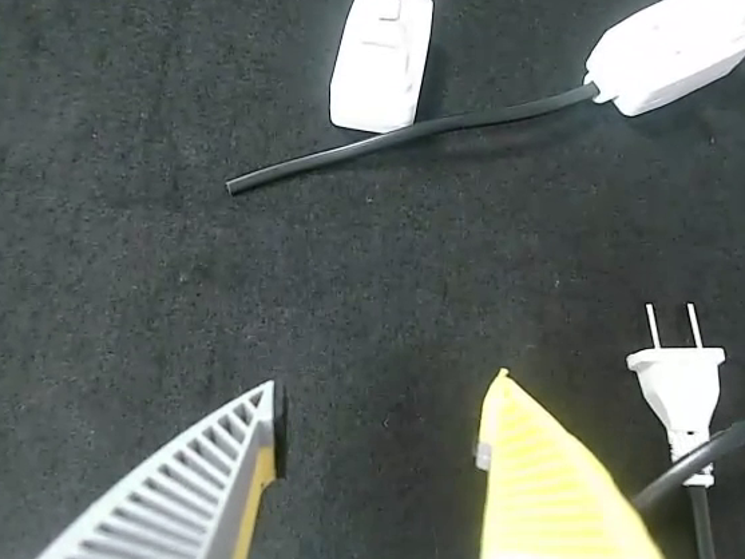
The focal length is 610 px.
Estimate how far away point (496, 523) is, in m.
0.091
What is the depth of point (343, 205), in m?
0.207
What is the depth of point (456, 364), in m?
0.189
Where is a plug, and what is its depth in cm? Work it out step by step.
Location: (680, 381)
Endpoints: (642, 391), (724, 352)
Span in pixels = √((724 − 642)² + (391 − 352)²) = 91 px
True span ≈ 2.6 cm
Distance from the camera = focal length × true span ÷ span in pixels = 610 × 2.6 ÷ 91 = 17.4 cm
